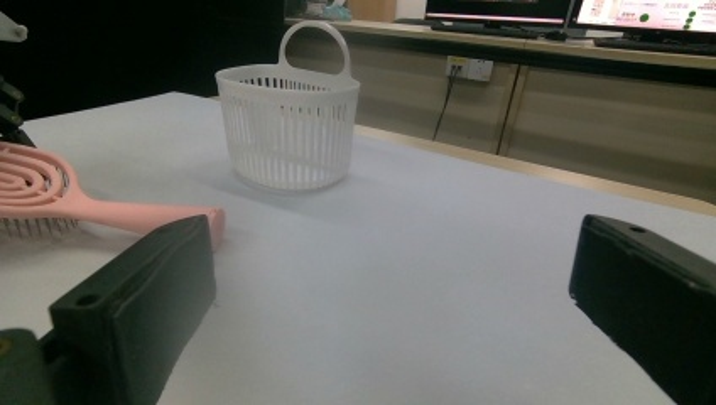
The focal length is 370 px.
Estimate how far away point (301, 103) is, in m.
0.298
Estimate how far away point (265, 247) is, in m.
0.267
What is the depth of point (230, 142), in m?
0.353
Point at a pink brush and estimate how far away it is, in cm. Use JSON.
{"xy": [41, 191], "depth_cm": 25.1}
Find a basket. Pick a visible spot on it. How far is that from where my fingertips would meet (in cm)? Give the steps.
Where the fingertips would meet: at (386, 223), depth ≈ 11.2 cm
Basket: at (289, 105), depth ≈ 29.8 cm
Forward = object depth − fingertip depth = 29.8 − 11.2 = 18.6 cm
Right of the fingertips ≈ -6.4 cm
Down from the fingertips ≈ -8.5 cm
Straight-line distance = √(forward² + right² + down²) = √(18.6² + (-6.4)² + (-8.5)²) = 21.4 cm
